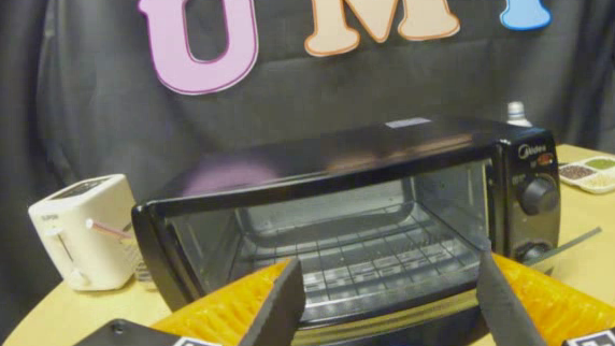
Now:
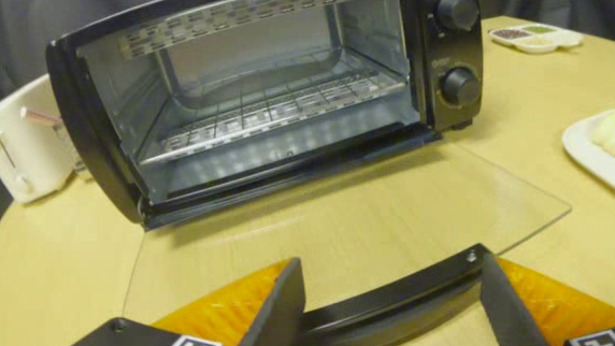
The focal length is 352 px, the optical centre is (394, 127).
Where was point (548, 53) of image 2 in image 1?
[612, 192]
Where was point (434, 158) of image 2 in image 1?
hidden
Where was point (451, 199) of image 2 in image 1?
out of view
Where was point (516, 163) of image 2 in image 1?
hidden
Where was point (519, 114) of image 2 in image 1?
[587, 269]
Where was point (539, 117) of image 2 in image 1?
[605, 272]
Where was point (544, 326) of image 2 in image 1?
on the gripper
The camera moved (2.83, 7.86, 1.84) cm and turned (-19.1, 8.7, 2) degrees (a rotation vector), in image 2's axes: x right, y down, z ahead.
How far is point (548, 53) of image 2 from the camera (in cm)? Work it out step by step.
Match in image 1: (612, 192)
Lens distortion: too large to triangulate
Depth ≈ 58.9 cm
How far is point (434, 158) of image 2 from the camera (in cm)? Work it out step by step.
Match in image 1: hidden, so can't triangulate
Depth ≈ 33.5 cm
